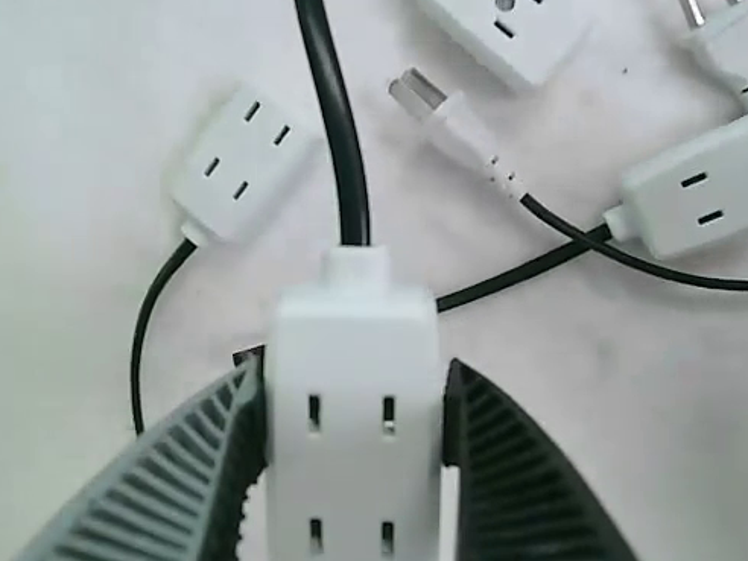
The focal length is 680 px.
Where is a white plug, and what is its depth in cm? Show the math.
Pixel: (354, 382)
Edges: (268, 414), (441, 414)
Size in pixels = 441 - 268 = 173 px
Physical size ≈ 3.0 cm
Depth = focal length × physical size / size in pixels = 680 × 3.0 / 173 = 11.8 cm
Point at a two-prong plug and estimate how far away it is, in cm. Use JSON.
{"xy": [730, 40], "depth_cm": 20.3}
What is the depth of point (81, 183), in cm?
24.7
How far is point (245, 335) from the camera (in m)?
0.242
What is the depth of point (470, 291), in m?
0.226
